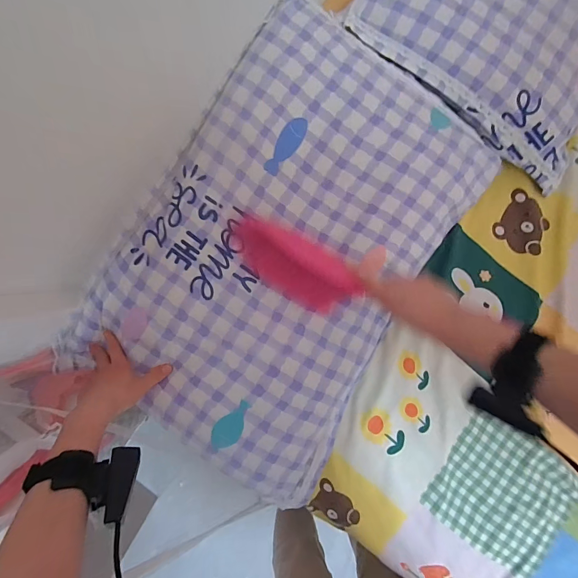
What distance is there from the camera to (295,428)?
19.61 inches

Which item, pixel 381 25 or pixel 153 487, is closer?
pixel 381 25

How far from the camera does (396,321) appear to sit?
55.0 cm

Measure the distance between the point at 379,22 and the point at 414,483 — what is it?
0.730 m

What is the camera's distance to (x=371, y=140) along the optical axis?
0.466 metres

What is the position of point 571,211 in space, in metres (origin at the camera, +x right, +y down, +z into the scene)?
(0.471, -0.131, 0.551)

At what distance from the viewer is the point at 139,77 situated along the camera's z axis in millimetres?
397

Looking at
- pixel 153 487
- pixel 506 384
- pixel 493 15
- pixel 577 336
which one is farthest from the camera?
pixel 153 487

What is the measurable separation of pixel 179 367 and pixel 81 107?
0.371m

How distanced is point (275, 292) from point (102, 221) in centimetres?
27.1

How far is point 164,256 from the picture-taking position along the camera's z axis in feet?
1.534

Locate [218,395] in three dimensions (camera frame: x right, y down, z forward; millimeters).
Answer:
(-103, 152, 480)

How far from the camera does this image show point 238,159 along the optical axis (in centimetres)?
46.8

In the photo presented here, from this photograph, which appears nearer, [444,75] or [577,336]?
[444,75]

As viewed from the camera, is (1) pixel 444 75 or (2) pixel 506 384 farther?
(1) pixel 444 75

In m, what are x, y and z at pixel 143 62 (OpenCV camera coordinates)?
(-0.188, -0.292, 0.391)

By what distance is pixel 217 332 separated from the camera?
0.478 meters

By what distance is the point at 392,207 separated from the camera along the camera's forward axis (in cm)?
48.7

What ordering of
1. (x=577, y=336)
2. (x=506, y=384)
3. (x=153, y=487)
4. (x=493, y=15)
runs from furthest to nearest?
(x=153, y=487) → (x=577, y=336) → (x=493, y=15) → (x=506, y=384)

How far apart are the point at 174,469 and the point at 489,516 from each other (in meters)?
0.918

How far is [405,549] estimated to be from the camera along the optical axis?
58.8cm

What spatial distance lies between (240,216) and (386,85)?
11.41 inches

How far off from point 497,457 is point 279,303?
46.1 cm
